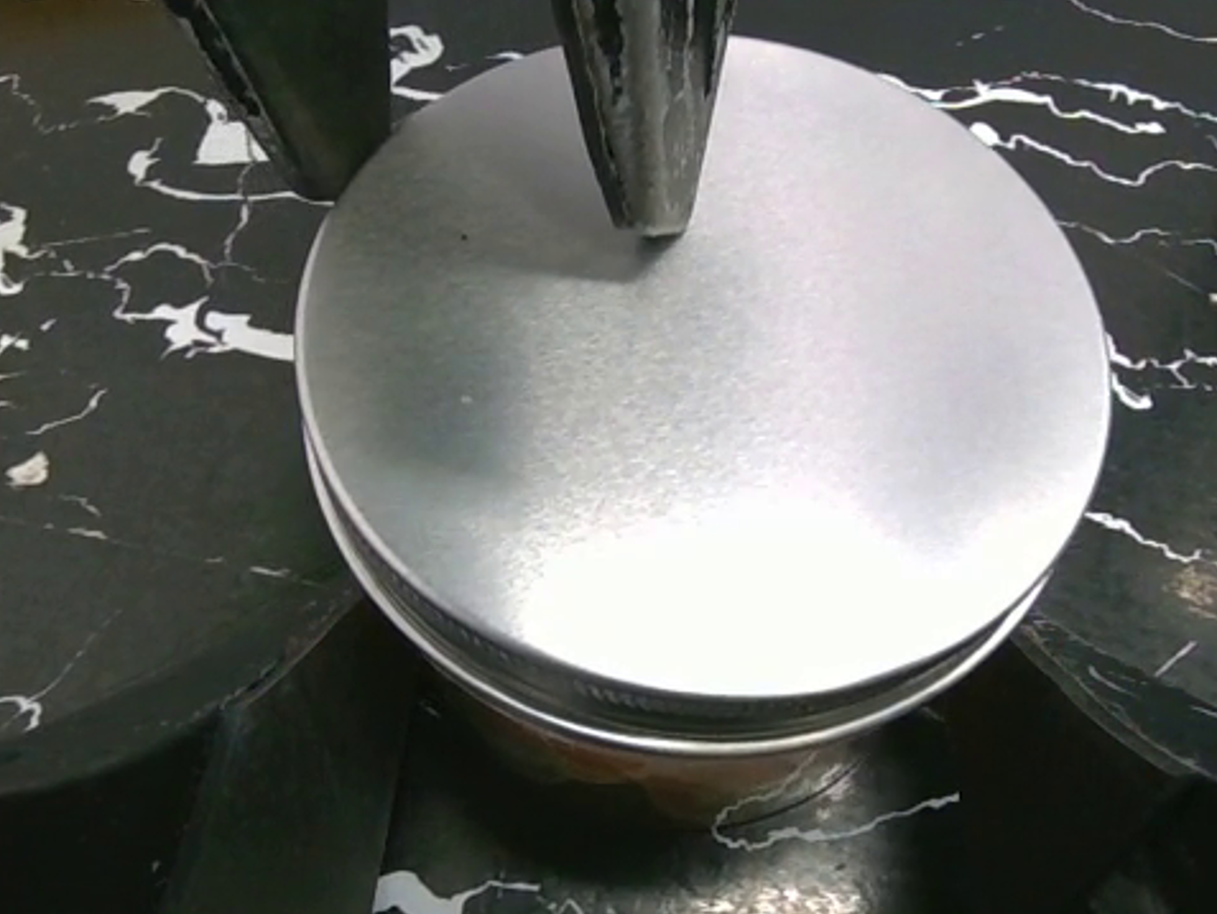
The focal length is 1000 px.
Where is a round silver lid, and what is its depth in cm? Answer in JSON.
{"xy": [774, 455], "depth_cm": 9.2}
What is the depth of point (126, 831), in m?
0.068
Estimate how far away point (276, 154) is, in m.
0.099
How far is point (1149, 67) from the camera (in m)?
0.226
